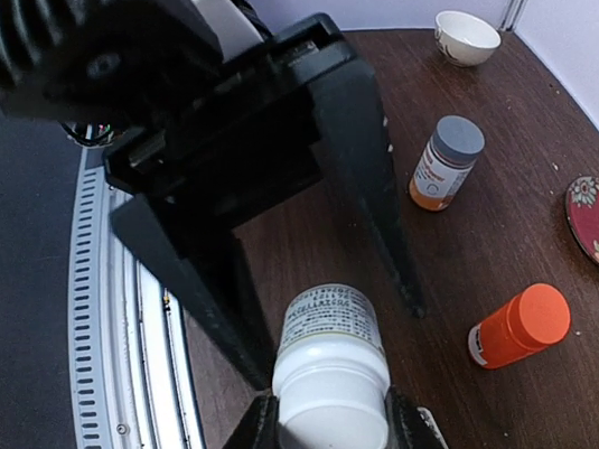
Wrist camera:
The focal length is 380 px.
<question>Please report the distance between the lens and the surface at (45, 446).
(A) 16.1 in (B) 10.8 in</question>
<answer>(B)</answer>
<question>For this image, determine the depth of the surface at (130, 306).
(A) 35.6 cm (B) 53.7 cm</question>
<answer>(A)</answer>
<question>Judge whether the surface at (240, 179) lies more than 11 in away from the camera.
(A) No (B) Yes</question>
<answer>(A)</answer>
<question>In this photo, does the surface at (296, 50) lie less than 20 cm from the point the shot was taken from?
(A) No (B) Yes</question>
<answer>(B)</answer>
